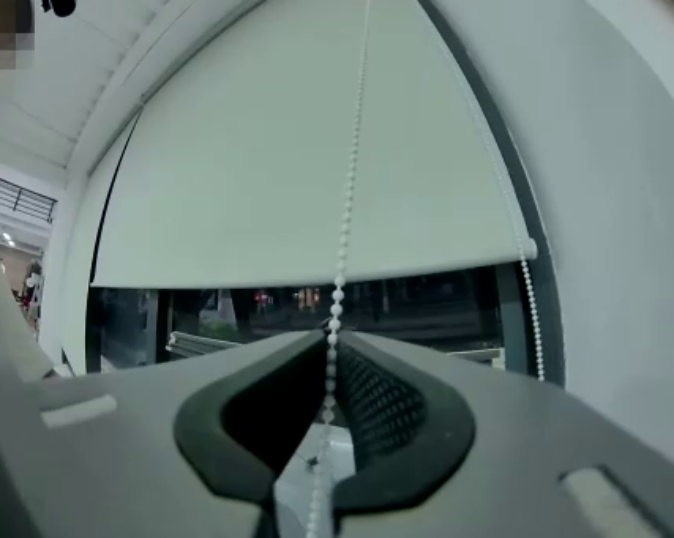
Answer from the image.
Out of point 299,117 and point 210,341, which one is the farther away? point 210,341
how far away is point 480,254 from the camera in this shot 9.8 inches
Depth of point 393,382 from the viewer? 2.9 inches
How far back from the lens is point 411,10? 12.4 inches
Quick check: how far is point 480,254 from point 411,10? 21.2 inches
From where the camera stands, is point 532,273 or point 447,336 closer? point 532,273
